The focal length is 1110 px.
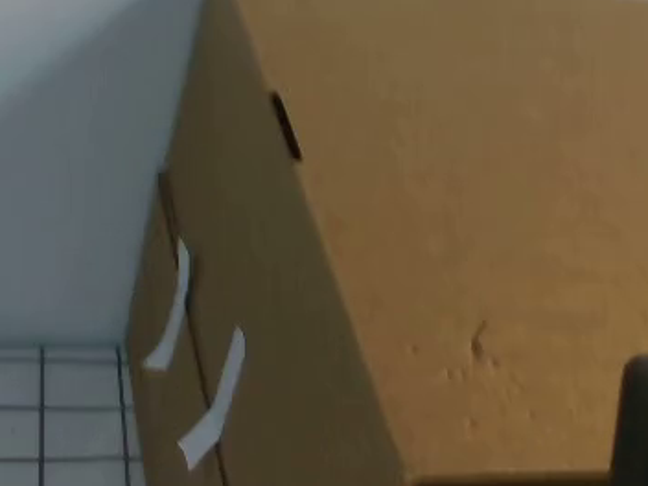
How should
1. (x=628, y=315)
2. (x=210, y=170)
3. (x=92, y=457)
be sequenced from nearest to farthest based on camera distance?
(x=628, y=315), (x=210, y=170), (x=92, y=457)

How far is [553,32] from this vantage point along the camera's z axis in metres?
0.522

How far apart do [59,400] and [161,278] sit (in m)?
0.121

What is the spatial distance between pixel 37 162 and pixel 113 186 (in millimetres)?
44

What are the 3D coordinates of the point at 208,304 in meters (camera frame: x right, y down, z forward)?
(-0.051, 0.027, 0.492)

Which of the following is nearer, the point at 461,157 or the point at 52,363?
the point at 461,157

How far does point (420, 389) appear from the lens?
31.3 cm

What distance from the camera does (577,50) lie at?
0.513m

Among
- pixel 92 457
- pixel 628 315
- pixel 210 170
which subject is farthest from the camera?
pixel 92 457

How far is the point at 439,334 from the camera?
1.091 feet

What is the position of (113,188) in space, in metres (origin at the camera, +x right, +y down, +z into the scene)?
(-0.117, -0.030, 0.616)

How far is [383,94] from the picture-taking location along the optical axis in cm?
43.8

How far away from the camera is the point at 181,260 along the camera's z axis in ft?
1.780

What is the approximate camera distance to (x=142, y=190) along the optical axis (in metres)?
0.621

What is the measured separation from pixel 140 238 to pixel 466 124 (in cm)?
26.9

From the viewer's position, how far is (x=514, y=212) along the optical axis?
392 millimetres

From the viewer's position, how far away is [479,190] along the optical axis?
399 millimetres

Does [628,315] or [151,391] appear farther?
[151,391]

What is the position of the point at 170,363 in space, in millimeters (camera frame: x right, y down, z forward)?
(-78, 61, 562)

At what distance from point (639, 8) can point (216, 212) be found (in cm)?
24.6

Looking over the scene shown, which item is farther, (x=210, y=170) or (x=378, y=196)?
(x=210, y=170)

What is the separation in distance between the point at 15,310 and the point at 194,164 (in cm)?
19.6

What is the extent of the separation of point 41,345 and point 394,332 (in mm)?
411
